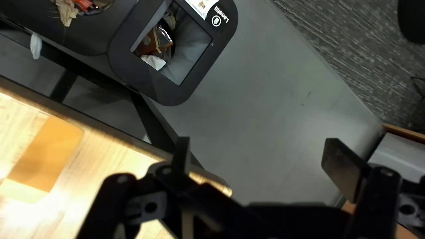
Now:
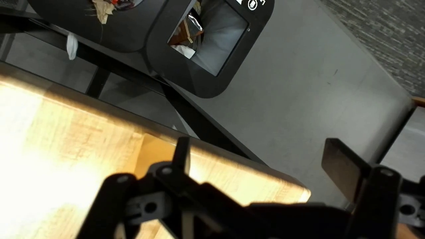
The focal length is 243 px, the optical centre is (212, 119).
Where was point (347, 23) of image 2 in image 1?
[319, 48]
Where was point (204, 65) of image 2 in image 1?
[171, 75]
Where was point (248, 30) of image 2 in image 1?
[212, 44]
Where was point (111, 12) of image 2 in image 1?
[74, 16]
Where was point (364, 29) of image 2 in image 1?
[335, 56]
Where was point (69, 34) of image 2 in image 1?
[33, 33]
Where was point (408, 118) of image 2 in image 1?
[379, 143]
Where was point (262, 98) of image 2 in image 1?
[236, 114]
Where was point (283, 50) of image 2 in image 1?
[258, 70]
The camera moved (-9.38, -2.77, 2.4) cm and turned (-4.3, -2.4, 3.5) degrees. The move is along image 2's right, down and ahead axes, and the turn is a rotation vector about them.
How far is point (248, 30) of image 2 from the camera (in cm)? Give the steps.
Match in image 1: (212, 44)
Lens distortion: small
Without the rotation = (212, 44) rotated by (4.3, 2.4, -3.5) degrees = (217, 23)
Parallax in x = 217 - 248 = -31 px
Pixels from centre = 217 - 212 = 5 px
Depth = (focal length · move right - pixels from centre · move ahead) / parallax = (243 · (-9.38) - 5 · 2.4) / (-31) = (-2279.34 - 12) / (-31) = -2291.34 / (-31) = 73.9 cm
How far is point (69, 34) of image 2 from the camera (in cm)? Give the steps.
Match in image 1: (33, 33)
Lens distortion: small
Without the rotation = (33, 33) rotated by (4.3, 2.4, -3.5) degrees = (38, 26)
Parallax in x = 38 - 69 = -31 px
Pixels from centre = 38 - 212 = -174 px
Depth = (focal length · move right - pixels from centre · move ahead) / parallax = (243 · (-9.38) - (-174) · 2.4) / (-31) = (-2279.34 - (-417.6)) / (-31) = -1861.74 / (-31) = 60.1 cm
